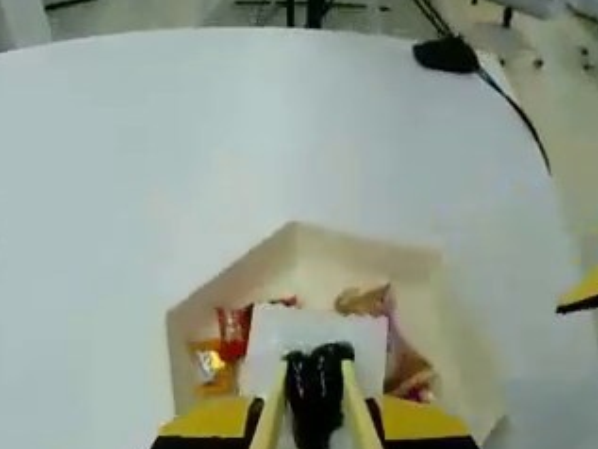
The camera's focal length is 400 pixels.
Q1. need distance the spot at <508, 374> to the spot at <523, 66>
Give it in centimeters. No need to be exact.
A1. Roughly 241 cm.

Q2. the spot at <283, 82> vs the spot at <485, 40>, which is further away
A2. The spot at <485, 40> is the more distant one.

Q3. From this vantage point, how far off is the spot at <508, 374>? Give it in centimeters. No need to be exact.
A3. 24 cm.

Q4. how about the spot at <374, 189>, is it farther than 30 cm from the camera
A4. yes

Q5. How far off is the spot at <506, 42> from the spot at <374, 189>? Give it in centimeters. No need to be exact.
A5. It comes to 241 cm.

Q6. Relative to the camera, is the spot at <4, 363> farther off than the spot at <523, 66>?
A6. no

